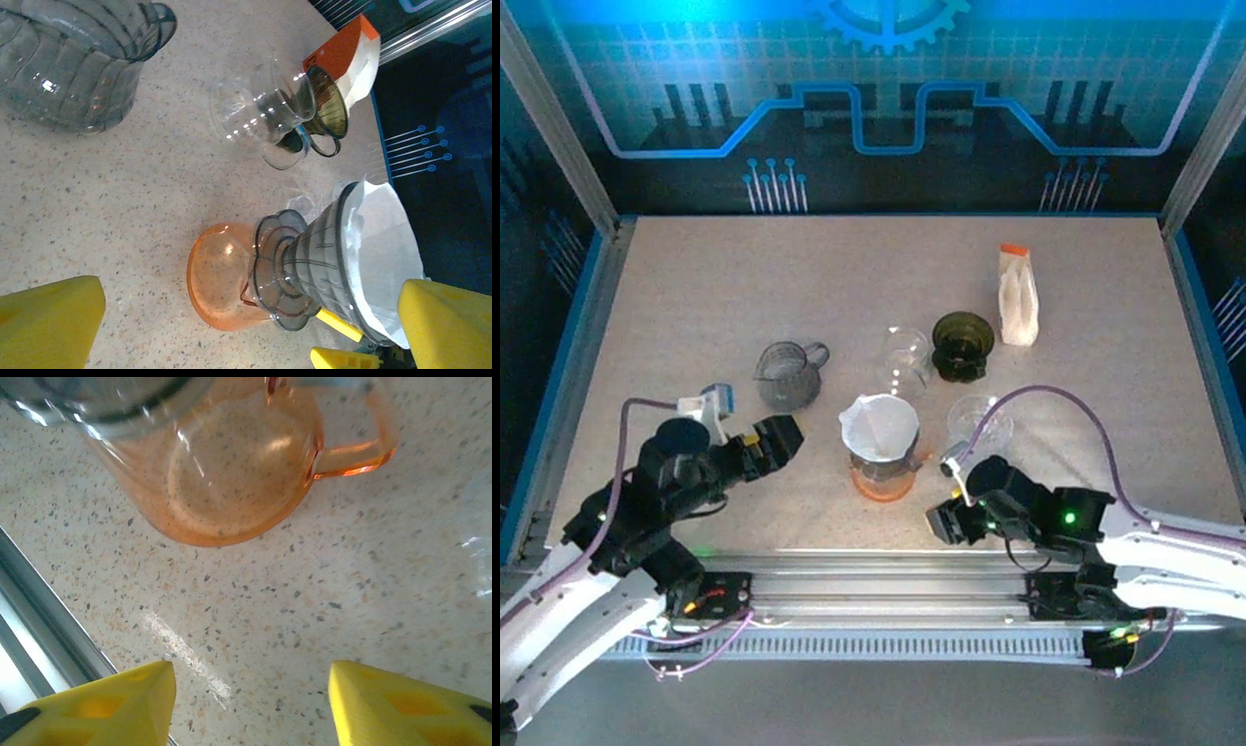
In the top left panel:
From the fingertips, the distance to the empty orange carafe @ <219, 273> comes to 0.23 metres.
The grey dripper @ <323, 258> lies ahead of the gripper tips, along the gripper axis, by 0.07 metres.
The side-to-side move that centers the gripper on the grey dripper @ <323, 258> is 0.04 metres to the right.
